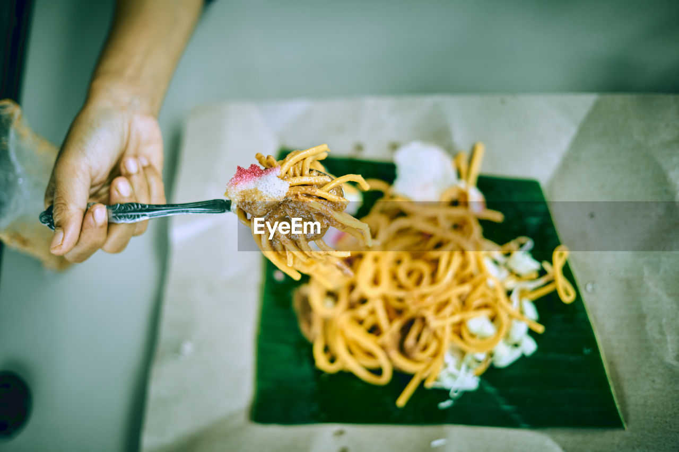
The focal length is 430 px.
Determine whether the green banana leaf is wider than 68 centimetres.
A) Yes B) No
B)

